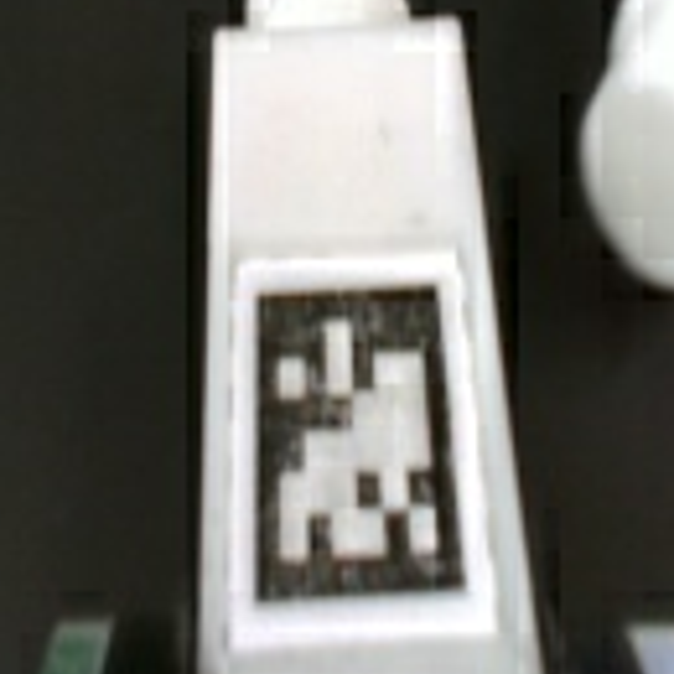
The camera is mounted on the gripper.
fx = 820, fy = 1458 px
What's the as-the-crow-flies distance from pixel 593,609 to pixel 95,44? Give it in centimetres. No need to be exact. From pixel 593,609 to pixel 95,44 it is 10 cm.
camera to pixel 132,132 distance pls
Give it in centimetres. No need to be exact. Seen from the camera, pixel 132,132 lies at a depth of 14 cm.
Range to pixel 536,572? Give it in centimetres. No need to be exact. The depth of pixel 536,572 is 11 cm.
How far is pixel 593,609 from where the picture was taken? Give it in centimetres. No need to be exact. The distance from the camera to pixel 593,609 comes out to 11 cm.
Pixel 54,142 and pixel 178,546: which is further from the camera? For pixel 54,142 versus pixel 178,546, the deeper object is pixel 54,142.
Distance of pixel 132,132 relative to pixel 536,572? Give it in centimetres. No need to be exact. The vector from pixel 536,572 to pixel 132,132 has a length of 8 cm.
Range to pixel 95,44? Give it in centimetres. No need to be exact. The distance from the camera to pixel 95,44 comes out to 14 cm.
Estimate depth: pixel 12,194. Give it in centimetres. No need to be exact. The distance from the camera to pixel 12,194 comes out to 13 cm.
